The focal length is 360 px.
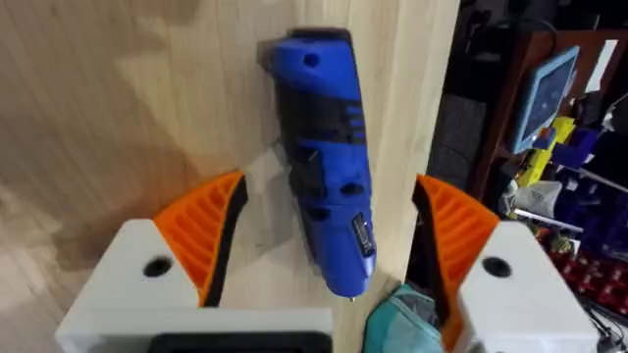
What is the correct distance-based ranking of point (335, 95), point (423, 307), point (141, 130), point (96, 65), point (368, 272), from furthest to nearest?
point (423, 307), point (368, 272), point (335, 95), point (141, 130), point (96, 65)

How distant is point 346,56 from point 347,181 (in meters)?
0.07

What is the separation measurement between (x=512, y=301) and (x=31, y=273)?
0.18 meters

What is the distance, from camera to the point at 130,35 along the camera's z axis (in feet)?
0.43

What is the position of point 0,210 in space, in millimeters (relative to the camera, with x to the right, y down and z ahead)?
(-111, 14, 125)

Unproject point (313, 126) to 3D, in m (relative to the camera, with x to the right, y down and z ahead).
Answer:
(-0.002, -0.022, 0.175)

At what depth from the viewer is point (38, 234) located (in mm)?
136

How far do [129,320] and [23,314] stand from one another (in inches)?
2.68

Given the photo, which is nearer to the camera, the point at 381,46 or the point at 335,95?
the point at 335,95

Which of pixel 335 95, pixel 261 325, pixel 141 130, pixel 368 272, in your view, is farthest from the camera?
pixel 368 272

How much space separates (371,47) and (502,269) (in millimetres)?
153

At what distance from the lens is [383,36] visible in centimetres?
23.3

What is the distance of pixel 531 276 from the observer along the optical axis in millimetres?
131

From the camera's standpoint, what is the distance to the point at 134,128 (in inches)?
5.73

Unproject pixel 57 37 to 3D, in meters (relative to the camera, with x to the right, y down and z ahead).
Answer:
(-0.085, -0.044, 0.117)

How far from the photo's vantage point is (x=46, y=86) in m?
0.12

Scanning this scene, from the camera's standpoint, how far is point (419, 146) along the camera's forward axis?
0.33m

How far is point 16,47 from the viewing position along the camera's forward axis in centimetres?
11.1

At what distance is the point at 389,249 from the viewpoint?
374mm

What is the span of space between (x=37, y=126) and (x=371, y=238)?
0.568ft

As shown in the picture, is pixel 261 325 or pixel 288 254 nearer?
pixel 261 325

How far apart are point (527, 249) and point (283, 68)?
128mm

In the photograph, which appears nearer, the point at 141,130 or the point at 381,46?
the point at 141,130
